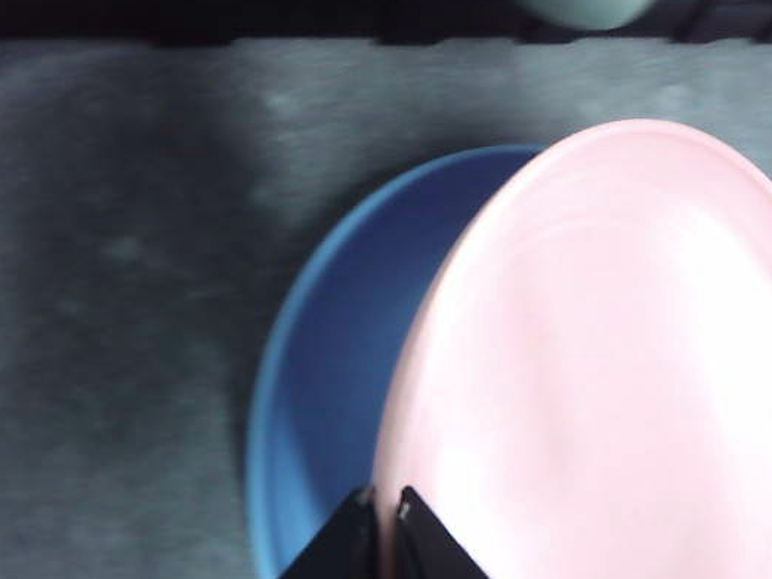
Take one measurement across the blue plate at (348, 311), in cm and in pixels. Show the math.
True size ~ 12.8 cm
Edge pixels: (252, 536), (447, 156)
Size in the image = sqrt((447 - 252)**2 + (536 - 156)**2) = 427 px
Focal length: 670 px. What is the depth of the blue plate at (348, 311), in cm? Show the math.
Distance = focal length * true size / size in the image = 670 * 12.8 / 427 = 20.1 cm
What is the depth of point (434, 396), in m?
0.152
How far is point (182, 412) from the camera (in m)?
0.186
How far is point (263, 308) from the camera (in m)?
0.199
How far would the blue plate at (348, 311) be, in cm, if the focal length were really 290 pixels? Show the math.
Distance = focal length * true size / size in the image = 290 * 12.8 / 427 = 8.7 cm
